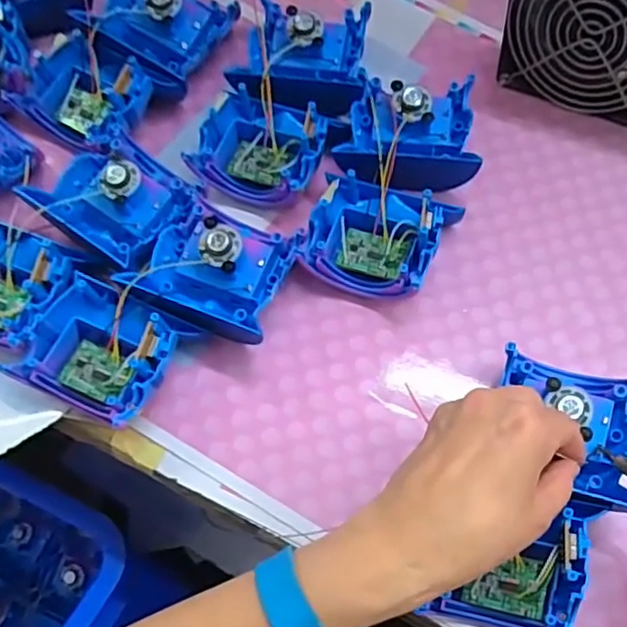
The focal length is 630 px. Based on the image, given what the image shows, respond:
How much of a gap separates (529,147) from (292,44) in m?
0.18

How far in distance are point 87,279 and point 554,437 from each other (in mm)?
298

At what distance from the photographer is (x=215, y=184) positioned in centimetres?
46.5

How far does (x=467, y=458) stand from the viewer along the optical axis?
0.845 ft

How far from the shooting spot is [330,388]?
0.40 metres

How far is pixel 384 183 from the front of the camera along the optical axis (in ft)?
1.42

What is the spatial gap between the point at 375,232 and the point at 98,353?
0.19 metres

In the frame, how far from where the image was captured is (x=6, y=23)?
508 mm

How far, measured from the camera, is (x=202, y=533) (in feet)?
1.91

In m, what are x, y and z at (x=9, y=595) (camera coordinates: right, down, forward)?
(-0.340, 0.323, 0.716)

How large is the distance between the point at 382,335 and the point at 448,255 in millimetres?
76

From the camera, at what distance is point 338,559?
0.25 meters

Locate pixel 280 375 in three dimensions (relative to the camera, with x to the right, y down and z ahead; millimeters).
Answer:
(-18, 42, 406)

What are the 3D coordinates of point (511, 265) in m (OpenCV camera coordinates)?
(0.136, -0.030, 0.428)

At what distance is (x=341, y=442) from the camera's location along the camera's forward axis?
378mm

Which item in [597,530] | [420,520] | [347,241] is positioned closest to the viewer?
[420,520]

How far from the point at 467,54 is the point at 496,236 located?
0.17m

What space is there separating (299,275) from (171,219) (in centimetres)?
8.8

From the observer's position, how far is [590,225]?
1.432 feet

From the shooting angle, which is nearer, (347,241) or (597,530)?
(597,530)

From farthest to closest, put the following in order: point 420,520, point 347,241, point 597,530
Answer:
1. point 347,241
2. point 597,530
3. point 420,520

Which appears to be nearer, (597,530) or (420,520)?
(420,520)
